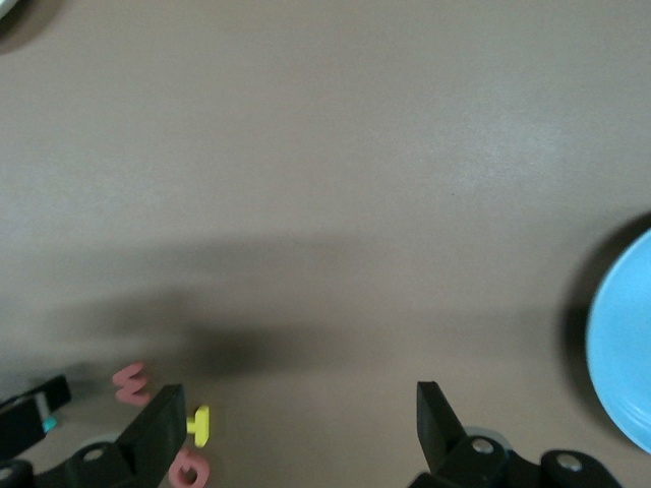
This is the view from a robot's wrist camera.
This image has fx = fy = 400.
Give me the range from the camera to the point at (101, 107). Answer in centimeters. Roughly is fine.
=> About 31 centimeters.
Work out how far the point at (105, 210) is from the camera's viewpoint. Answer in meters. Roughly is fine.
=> About 0.32 meters.
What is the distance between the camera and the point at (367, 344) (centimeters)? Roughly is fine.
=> About 31 centimeters.
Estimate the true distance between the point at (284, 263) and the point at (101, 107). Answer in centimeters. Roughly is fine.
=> About 19 centimeters.
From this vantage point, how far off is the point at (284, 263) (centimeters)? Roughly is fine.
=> About 31 centimeters.
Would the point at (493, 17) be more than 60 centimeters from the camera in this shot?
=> Nope.
